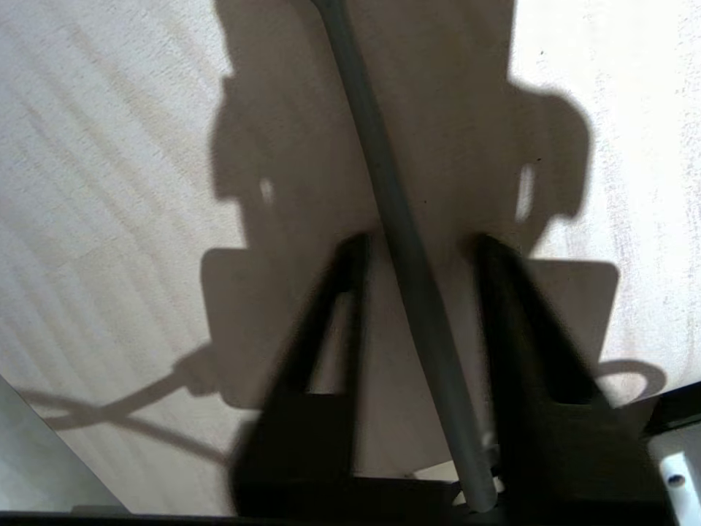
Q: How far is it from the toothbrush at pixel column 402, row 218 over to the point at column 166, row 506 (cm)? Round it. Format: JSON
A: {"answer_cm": 15}
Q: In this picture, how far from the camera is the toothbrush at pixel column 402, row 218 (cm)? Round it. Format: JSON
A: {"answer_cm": 12}
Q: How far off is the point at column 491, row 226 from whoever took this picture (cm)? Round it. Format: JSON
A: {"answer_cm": 12}
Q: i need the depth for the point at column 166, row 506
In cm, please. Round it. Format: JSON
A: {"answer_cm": 18}
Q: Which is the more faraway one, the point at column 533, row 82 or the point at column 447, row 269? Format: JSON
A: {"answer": "point at column 447, row 269"}
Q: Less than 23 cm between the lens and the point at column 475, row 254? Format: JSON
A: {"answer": true}
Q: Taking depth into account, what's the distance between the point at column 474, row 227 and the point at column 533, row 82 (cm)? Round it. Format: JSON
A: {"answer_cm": 4}
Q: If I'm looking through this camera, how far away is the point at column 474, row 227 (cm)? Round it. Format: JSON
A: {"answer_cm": 12}
